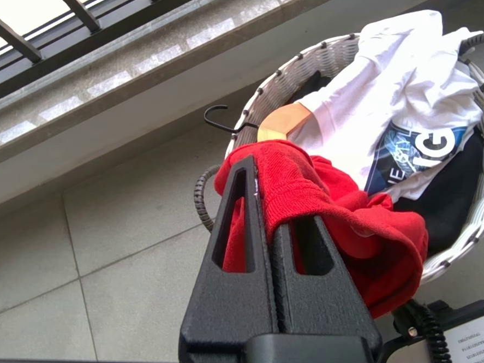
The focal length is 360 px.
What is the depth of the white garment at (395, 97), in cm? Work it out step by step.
Physical size ≈ 17.5 cm
Edge pixels: (354, 60), (456, 151)
Apparent size = √((456 − 354)² + (151 − 60)²) = 137 px
Depth = focal length × physical size ÷ apparent size = 360 × 17.5 ÷ 137 = 46.0 cm
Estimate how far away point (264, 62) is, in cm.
76.6
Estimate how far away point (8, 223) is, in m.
0.972
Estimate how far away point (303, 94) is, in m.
0.564
